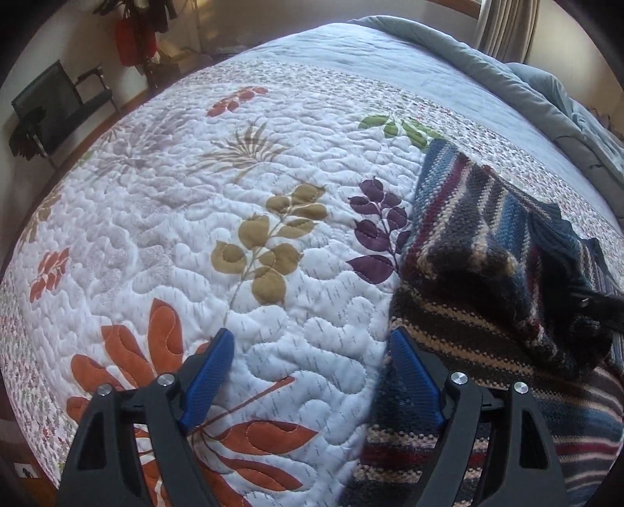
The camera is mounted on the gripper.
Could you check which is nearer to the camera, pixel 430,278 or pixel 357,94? Pixel 430,278.
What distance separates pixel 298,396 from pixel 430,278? 93 millimeters.
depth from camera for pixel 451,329 122 millimeters.
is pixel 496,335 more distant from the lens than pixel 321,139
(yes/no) No.
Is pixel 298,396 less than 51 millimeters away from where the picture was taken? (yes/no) No.
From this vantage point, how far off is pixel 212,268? 139 millimeters.
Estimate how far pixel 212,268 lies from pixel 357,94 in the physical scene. 328 millimeters.
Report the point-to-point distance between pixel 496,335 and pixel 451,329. 40 millimeters.
